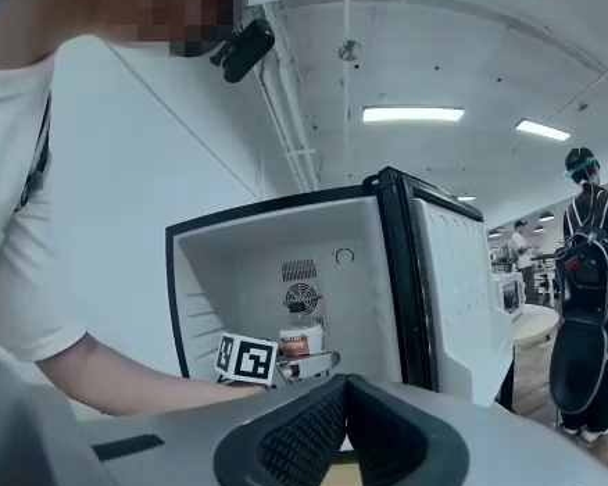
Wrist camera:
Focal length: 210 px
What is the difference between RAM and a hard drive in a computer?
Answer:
RAM holds data temporarily while the computer is working, whereas a hard drive keeps data even when the power is off.
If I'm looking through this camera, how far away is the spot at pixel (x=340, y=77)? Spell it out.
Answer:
two hundred thirty-nine centimetres
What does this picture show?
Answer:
It shows an open mini fridge with a bottle inside, as someone reaches towards it with a handheld device bearing a black-and-white square marker.
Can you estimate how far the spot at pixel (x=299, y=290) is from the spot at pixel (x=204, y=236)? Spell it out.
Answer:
twenty-five centimetres
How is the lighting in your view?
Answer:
The room is brightly lit by white ceiling lights, with a cool, bluish tint to the image.
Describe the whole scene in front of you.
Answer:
A small fridge with a black frame and white interior stands open in front of your dark gripper fingers, and a person in a white top reaches in from the left towards a bottle. On the right, someone wearing backpack-like gear stands with their back to you, and another person is further off near some tables. The room has pale walls, exposed pipes and bright ceiling lights.
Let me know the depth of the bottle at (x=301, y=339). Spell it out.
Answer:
thirty-five centimetres
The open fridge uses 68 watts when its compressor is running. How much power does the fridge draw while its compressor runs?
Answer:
68 watts
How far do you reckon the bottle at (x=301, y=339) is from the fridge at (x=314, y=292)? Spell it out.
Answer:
seventeen centimetres
